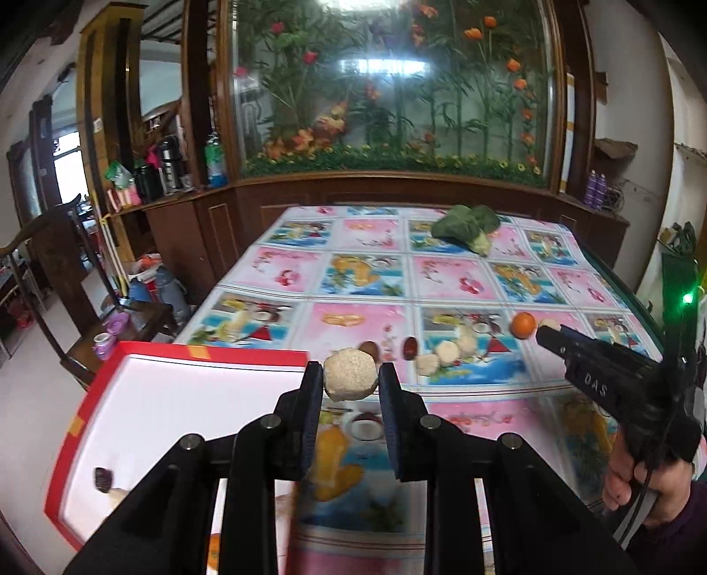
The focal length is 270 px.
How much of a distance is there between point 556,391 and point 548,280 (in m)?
0.264

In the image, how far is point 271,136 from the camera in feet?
3.948

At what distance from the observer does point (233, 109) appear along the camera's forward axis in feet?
3.564

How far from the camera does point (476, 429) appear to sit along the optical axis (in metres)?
0.211

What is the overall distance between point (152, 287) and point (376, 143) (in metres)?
1.535

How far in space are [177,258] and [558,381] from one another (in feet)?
5.902

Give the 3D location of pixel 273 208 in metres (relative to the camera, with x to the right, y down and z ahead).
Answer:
(-0.411, -0.481, 1.361)

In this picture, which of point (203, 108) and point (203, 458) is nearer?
point (203, 458)

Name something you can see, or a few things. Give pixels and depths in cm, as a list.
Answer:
- round beige puffed cake (349, 375): 11.2 cm
- red box (133, 367): 25.2 cm

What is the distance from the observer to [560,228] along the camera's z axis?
54.8 cm

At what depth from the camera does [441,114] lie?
1.078m

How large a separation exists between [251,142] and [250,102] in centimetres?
23.1

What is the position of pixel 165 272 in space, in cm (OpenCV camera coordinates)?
(-110.9, -16.1, 135.6)

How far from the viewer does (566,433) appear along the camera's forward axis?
7.27 inches

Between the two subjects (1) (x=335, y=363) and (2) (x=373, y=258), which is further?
(2) (x=373, y=258)

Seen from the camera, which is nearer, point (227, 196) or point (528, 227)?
point (528, 227)

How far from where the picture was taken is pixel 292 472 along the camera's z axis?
2.50 inches

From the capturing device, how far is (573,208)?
3.463 ft
